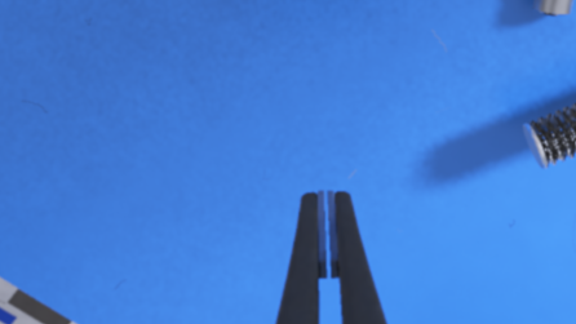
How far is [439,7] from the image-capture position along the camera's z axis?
25.5 centimetres

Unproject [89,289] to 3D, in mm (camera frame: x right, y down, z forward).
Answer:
(-92, 59, 314)

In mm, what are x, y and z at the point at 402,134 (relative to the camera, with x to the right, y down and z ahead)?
(49, -12, 277)

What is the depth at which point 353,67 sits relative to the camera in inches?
10.49

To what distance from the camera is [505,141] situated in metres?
0.28

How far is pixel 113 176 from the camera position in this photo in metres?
0.29

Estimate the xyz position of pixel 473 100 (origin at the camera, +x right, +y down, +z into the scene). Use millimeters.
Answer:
(77, -26, 270)

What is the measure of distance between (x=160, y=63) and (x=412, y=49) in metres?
0.10

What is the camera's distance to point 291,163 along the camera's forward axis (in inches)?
11.20

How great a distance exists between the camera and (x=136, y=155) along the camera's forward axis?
0.29m

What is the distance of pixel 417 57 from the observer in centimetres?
26.4

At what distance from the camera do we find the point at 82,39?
0.27m

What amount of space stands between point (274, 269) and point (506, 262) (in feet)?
0.35

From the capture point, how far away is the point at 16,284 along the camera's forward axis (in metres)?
0.31
